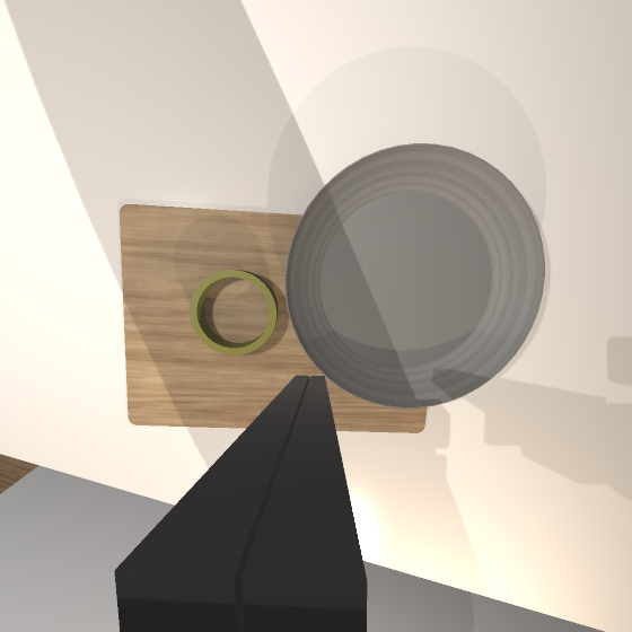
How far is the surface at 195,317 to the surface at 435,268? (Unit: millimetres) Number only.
269
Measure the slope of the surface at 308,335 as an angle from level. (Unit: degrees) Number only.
42
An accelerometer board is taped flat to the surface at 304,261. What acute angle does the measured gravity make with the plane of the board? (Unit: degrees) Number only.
53
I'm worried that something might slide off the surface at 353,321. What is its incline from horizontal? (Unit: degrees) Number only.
0
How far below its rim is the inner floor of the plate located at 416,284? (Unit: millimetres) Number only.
30
